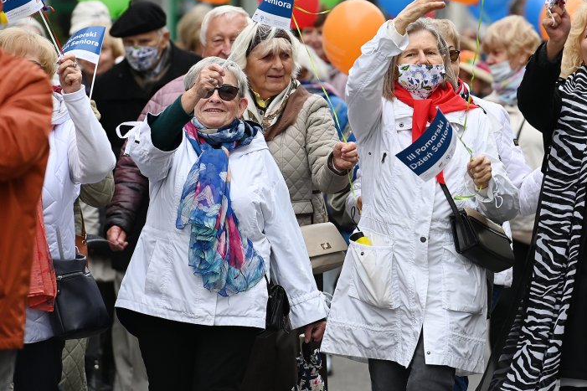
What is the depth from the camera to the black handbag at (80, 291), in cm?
973.4
